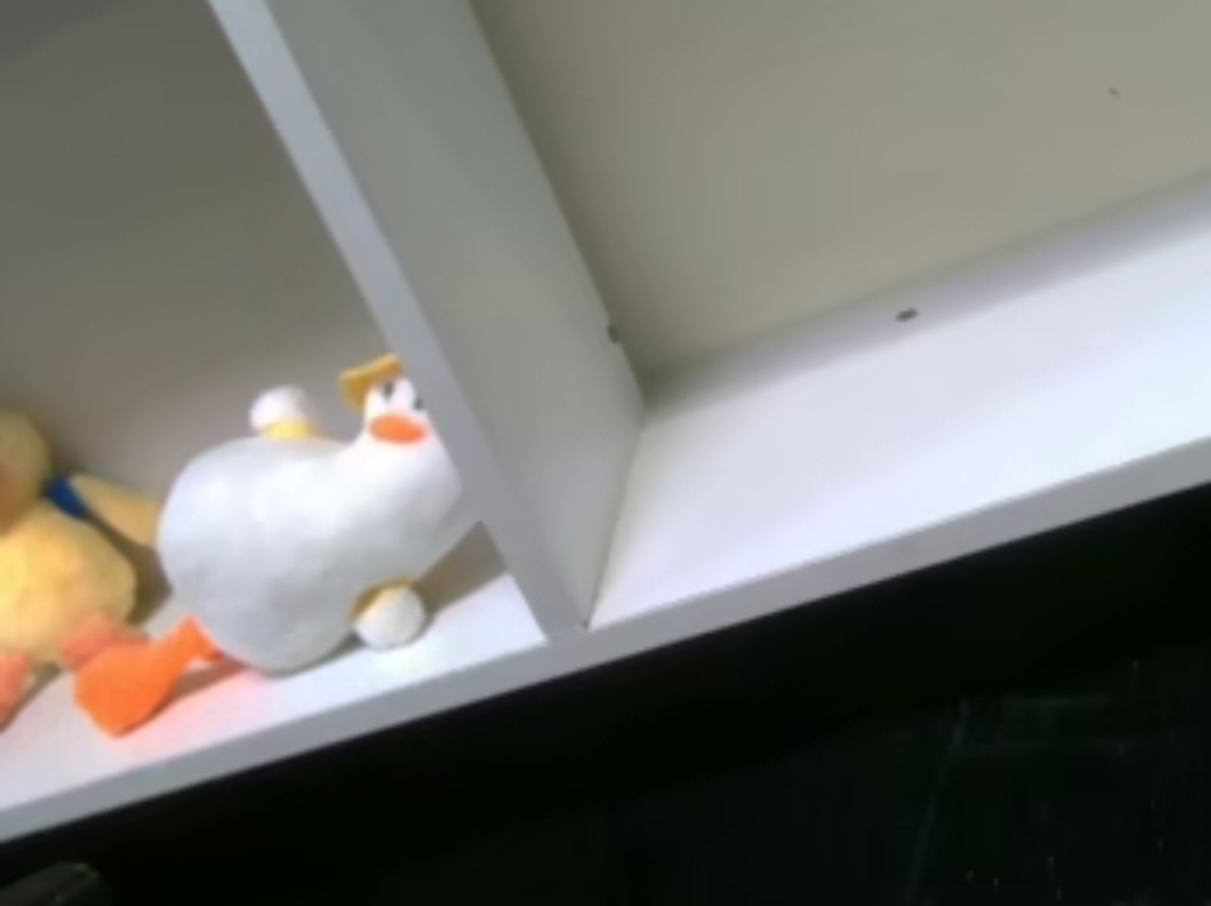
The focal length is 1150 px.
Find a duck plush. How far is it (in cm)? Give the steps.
Position in the image: (309, 522)
Edges: (222, 444), (293, 667)
Apparent span = √((293 - 222)² + (667 - 444)²) = 234 px
Real span ≈ 7.7 cm
Depth = focal length · real span / apparent span = 1150 · 7.7 / 234 = 37.8 cm
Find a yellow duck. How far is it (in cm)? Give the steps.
Position in the image: (29, 568)
Edges: (14, 713), (37, 427)
Apparent span = √((37 - 14)² + (713 - 427)²) = 287 px
Real span ≈ 11.8 cm
Depth = focal length · real span / apparent span = 1150 · 11.8 / 287 = 47.3 cm
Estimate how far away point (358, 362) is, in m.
0.468
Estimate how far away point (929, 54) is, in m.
0.431
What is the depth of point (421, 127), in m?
0.335
